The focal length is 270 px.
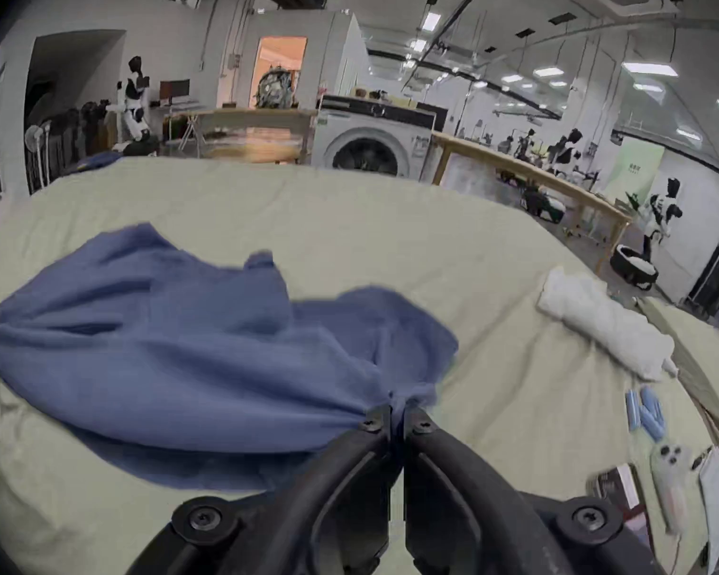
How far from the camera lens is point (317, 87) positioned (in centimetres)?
482.3

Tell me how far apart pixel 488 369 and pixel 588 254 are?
376.1 centimetres

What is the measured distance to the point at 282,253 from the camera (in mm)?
390

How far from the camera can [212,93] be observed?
4.173 meters

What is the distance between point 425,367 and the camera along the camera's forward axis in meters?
0.242

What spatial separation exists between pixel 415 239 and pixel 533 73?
8.391 m

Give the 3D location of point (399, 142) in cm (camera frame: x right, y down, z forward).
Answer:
(18.5, -74.0, 124.3)

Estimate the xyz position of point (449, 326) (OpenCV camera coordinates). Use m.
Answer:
(0.108, 0.047, 0.312)

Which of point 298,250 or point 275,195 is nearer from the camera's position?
point 298,250

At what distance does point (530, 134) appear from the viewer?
4820mm

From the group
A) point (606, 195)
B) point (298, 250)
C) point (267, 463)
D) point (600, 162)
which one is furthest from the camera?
point (600, 162)

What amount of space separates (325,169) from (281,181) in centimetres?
21.7

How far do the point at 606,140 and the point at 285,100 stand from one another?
6860 millimetres

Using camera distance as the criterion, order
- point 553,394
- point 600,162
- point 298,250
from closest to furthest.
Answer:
point 553,394, point 298,250, point 600,162

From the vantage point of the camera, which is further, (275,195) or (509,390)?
(275,195)

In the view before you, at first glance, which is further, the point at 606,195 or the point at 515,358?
the point at 606,195

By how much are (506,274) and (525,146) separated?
6.630m

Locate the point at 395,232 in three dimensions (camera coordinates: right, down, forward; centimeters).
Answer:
(6.7, -10.6, 50.4)

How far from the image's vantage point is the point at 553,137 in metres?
4.652

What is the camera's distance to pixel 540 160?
492.7cm

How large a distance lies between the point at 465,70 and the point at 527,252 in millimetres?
7745

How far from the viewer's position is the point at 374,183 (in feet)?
2.493

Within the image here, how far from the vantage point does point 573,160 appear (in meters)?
2.764
